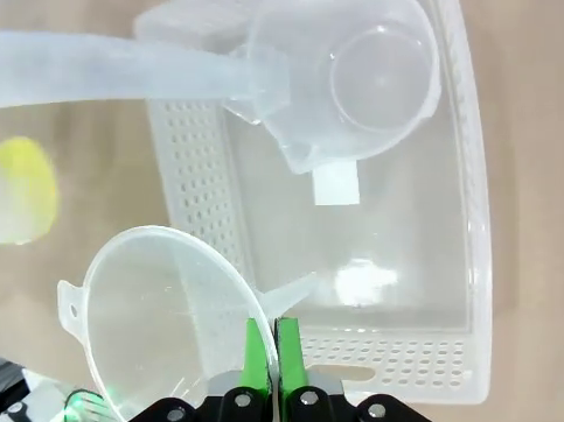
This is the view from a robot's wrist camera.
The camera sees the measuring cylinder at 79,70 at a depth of 17 centimetres.
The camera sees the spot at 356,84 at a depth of 31 centimetres.
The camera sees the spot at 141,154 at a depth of 40 centimetres.
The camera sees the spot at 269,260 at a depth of 36 centimetres.
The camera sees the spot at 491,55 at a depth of 26 centimetres.
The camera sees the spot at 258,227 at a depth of 36 centimetres.
